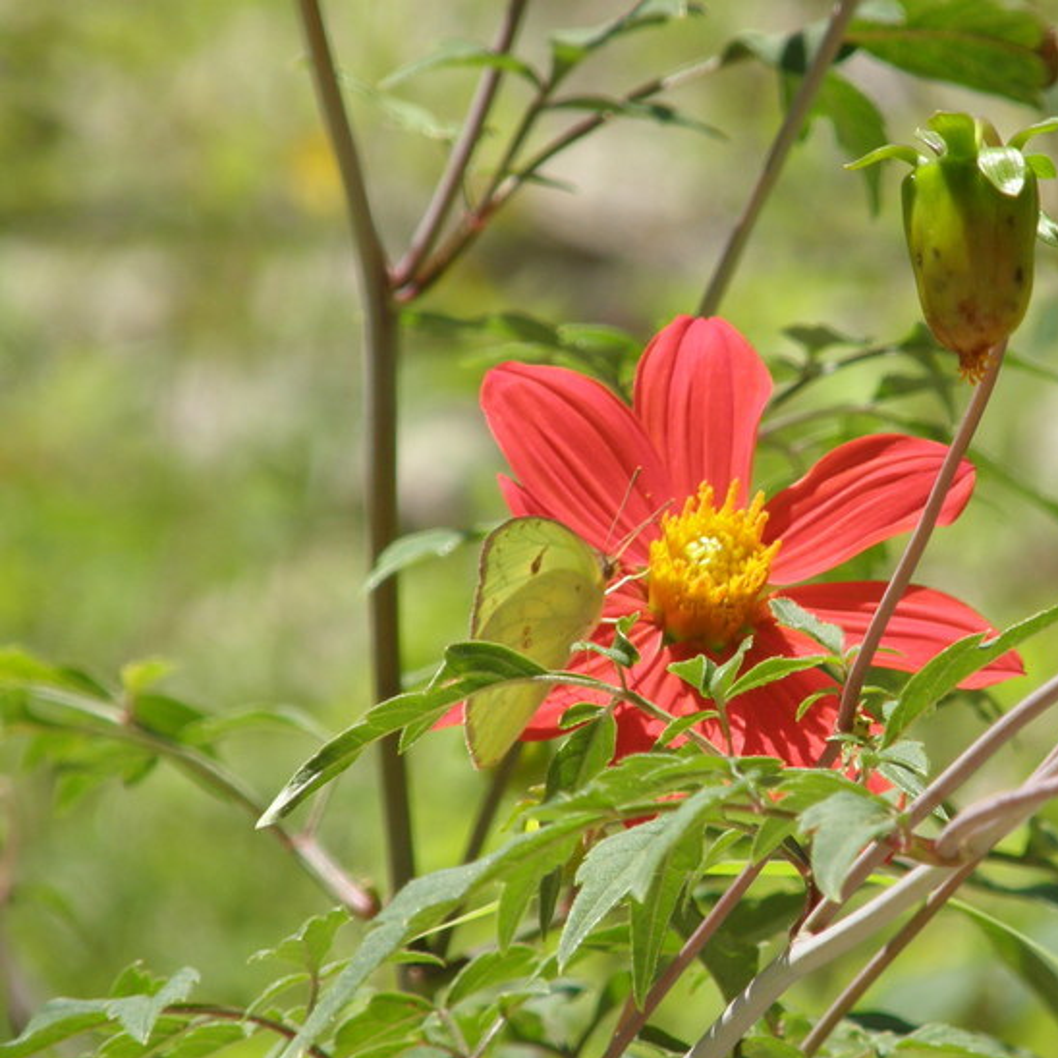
Camera-to-red flower range? 41.3 centimetres.
Of the drooping bud near x=972, y=230 and the spot at x=751, y=576, which sits deeper in the scene? The spot at x=751, y=576.
What is the distance between the camera and the green leaf near x=410, y=713? 33.9 centimetres.
